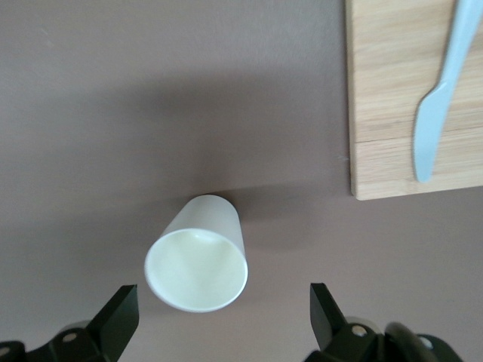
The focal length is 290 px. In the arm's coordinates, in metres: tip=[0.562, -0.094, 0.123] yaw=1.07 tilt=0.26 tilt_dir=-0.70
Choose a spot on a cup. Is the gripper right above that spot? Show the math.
Cup: at (175, 264)
Where the gripper would land: (231, 237)
Error right in the image ≈ -0.045 m
Error up in the image ≈ -0.029 m
Image right, in the arm's axes = (cos(yaw), sin(yaw)) = (cos(1.07), sin(1.07)) = (0.480, 0.877)
Image up, in the arm's axes = (-sin(yaw), cos(yaw)) = (-0.877, 0.480)
Move = error right · image right + error up · image up = -0.045 · (0.480, 0.877) + (-0.029) · (-0.877, 0.480) = (0.004, -0.053) m
Target = tip + move = (0.562, -0.094) + (0.004, -0.053) = (0.566, -0.147) m
Distance to move = √(0.004² + (-0.053)²) = 0.053 m
Lined up (within 0.02 m)? 0.053 ≥ 0.02, so no
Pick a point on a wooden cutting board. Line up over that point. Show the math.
Wooden cutting board: at (396, 37)
Where the gripper would land: (231, 237)
Error right in the image ≈ 0.121 m
Error up in the image ≈ 0.137 m
Image right, in the arm's axes = (cos(yaw), sin(yaw)) = (cos(1.07), sin(1.07)) = (0.480, 0.877)
Image up, in the arm's axes = (-sin(yaw), cos(yaw)) = (-0.877, 0.480)
Move = error right · image right + error up · image up = 0.121 · (0.480, 0.877) + 0.137 · (-0.877, 0.480) = (-0.062, 0.172) m
Target = tip + move = (0.562, -0.094) + (-0.062, 0.172) = (0.500, 0.078) m
Distance to move = √((-0.062)² + 0.172²) = 0.183 m
Lined up before the move (within 0.02 m)? 0.183 ≥ 0.02, so no
